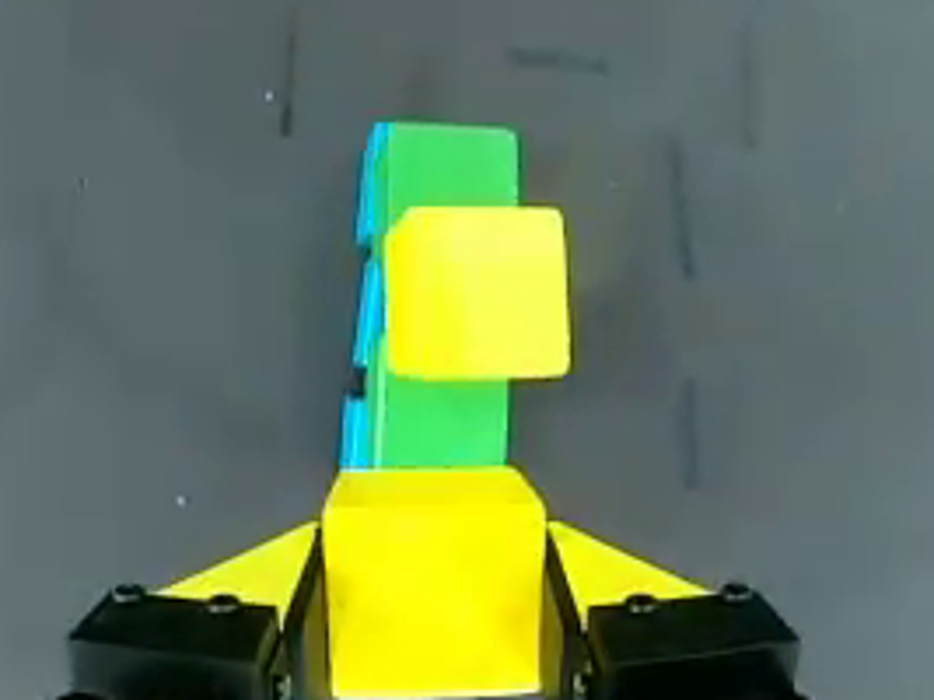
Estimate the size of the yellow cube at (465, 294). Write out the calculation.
Physical size: about 3.2 cm
Edge pixels: (386, 294), (564, 294)
Size in pixels = 564 - 386 = 178 px
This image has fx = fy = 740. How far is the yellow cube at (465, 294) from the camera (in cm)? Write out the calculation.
Depth = focal length * physical size / size in pixels = 740 * 3.2 / 178 = 13.3 cm
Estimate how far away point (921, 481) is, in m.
0.26
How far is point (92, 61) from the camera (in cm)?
20.5
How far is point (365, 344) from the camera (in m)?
0.19
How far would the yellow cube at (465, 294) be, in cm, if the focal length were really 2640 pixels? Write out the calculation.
Depth = focal length * physical size / size in pixels = 2640 * 3.2 / 178 = 47.5 cm
